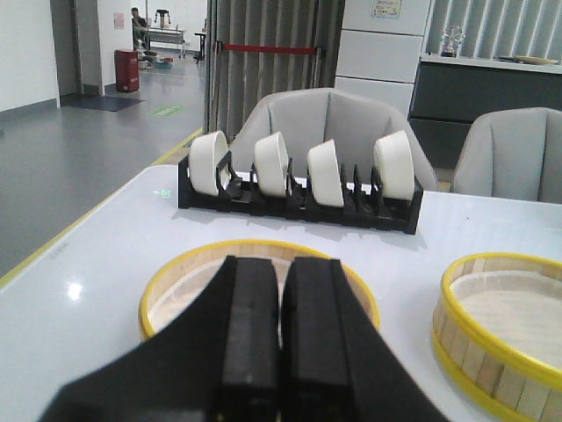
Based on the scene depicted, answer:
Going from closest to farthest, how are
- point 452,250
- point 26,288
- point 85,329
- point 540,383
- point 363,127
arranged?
1. point 540,383
2. point 85,329
3. point 26,288
4. point 452,250
5. point 363,127

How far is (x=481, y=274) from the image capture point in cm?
52.2

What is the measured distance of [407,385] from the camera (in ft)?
0.24

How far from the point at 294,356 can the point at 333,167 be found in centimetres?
62.6

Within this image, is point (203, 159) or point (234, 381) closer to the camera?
point (234, 381)

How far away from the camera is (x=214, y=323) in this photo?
3.35 inches

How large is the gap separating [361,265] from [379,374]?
547 mm

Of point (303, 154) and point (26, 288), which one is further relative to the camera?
point (303, 154)

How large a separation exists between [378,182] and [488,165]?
42.8cm

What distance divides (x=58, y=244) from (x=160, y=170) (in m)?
0.33

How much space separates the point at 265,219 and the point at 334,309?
0.64 metres

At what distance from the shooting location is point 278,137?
0.76 meters

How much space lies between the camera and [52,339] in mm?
427

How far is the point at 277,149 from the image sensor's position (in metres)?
0.72

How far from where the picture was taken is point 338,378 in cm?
7.2

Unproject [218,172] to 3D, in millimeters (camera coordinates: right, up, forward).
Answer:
(-109, 32, 736)

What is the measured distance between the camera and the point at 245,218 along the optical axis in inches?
28.36

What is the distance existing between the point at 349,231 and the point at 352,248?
5.7 cm

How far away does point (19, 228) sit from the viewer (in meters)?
2.20

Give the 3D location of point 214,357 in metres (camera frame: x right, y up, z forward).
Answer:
(-0.012, -0.029, 0.075)

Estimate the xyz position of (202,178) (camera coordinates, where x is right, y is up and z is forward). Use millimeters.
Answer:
(-132, 22, 718)

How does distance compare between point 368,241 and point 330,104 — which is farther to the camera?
point 330,104

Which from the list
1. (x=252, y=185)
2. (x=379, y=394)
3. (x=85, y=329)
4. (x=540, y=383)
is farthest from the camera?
(x=252, y=185)
